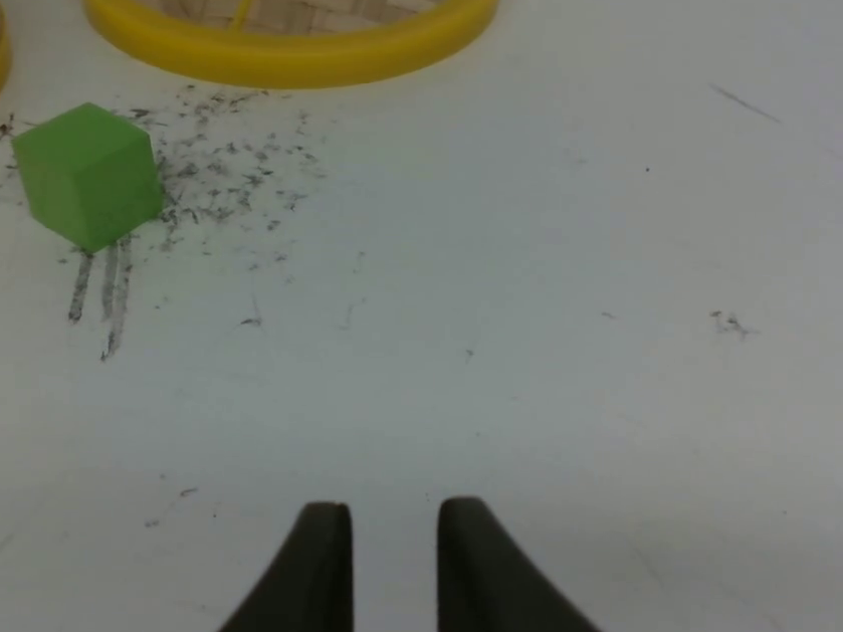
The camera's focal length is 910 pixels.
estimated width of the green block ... 0.051 m
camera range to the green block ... 0.313 m
